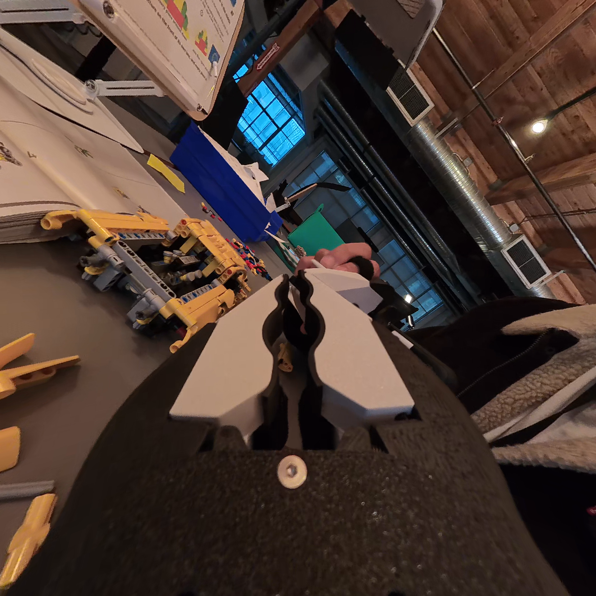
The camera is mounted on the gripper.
1. Depth to the table at pixel (48, 306), please. In centimetres, please. Leave out the unit.
15.4
2. Between point (14, 482) and point (201, 5), what's closest to the camera?
point (14, 482)
3. Point (205, 475) vs point (593, 100): is the first one nearer the camera?
Yes.
